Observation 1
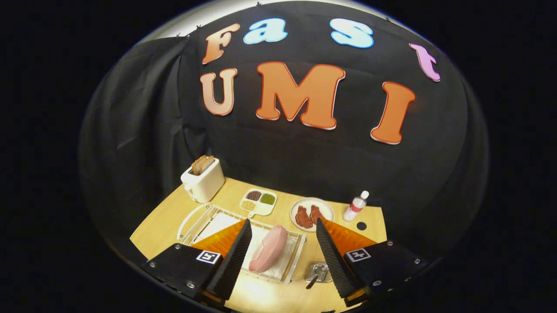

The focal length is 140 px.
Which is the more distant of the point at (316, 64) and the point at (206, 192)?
It's the point at (206, 192).
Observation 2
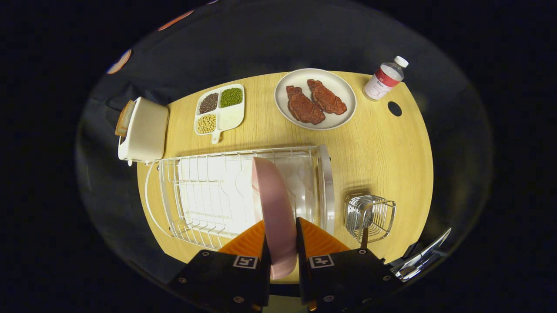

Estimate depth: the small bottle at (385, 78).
Depth: 19.1 centimetres.
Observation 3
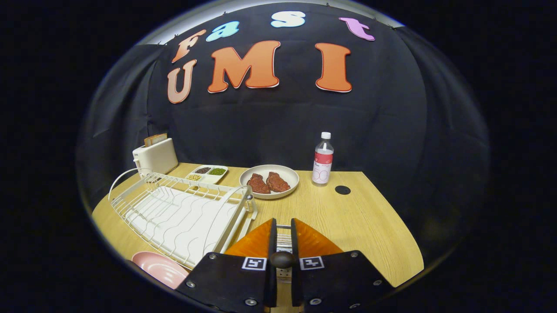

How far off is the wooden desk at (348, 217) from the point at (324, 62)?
Just about 64.5 centimetres.
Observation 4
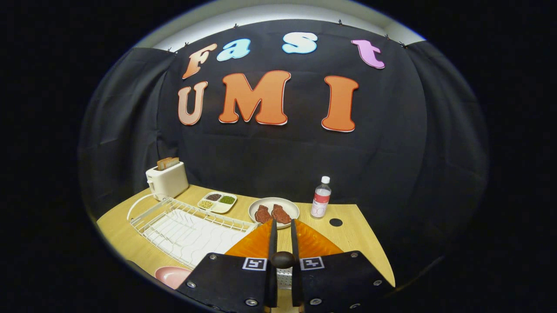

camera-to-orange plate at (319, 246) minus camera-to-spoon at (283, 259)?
About 2.1 centimetres.
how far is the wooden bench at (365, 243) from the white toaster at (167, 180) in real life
That's roughly 82.3 centimetres.
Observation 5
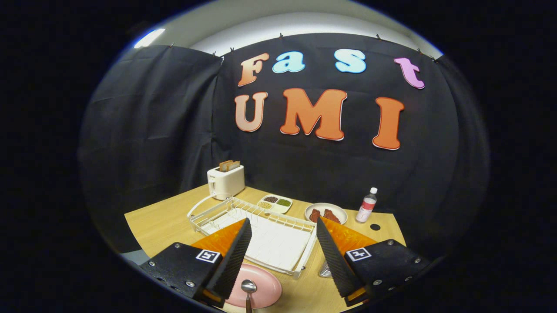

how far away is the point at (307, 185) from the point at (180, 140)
The distance is about 93.5 centimetres.
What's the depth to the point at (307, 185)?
Close to 79.4 centimetres.
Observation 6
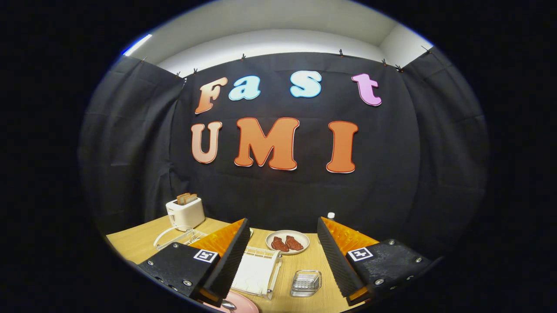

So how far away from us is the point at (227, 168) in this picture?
It's about 79.0 centimetres away.
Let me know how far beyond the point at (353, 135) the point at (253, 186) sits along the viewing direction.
Around 10.2 centimetres, I think.
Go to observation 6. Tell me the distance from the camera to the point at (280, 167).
Maybe 72.6 centimetres.
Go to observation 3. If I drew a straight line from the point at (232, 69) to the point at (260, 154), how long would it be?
About 48.6 centimetres, straight-line.
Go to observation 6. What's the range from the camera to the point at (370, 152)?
64.6 centimetres.
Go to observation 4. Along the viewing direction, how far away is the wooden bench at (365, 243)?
The camera is 34.2 centimetres from the wooden bench at (365, 243).
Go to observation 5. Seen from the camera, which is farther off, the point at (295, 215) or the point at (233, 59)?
The farther one is the point at (233, 59).
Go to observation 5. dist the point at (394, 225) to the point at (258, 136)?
The distance is about 97.7 centimetres.
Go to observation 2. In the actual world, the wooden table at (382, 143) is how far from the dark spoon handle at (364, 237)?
Roughly 25.6 centimetres.
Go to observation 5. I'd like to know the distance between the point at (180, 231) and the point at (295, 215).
It comes to 48.8 centimetres.
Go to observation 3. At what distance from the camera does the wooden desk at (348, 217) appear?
Maybe 30.5 centimetres.
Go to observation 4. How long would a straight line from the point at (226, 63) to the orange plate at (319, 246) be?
That's roughly 90.3 centimetres.
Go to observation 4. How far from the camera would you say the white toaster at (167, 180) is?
Roughly 46.6 centimetres.
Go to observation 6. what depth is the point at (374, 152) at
The camera is 64.2 centimetres from the point at (374, 152).
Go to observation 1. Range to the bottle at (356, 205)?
It's 49.0 centimetres away.
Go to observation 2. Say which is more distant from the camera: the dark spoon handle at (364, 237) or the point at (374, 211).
My answer is the point at (374, 211).
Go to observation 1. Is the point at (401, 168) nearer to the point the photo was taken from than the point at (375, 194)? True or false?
true
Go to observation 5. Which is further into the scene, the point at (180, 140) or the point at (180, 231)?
That would be the point at (180, 140).
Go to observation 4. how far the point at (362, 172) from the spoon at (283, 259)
The distance is about 67.1 centimetres.
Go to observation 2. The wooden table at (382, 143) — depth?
Looks like 29.1 centimetres.
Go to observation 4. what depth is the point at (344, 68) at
Somewhere near 47.4 centimetres.
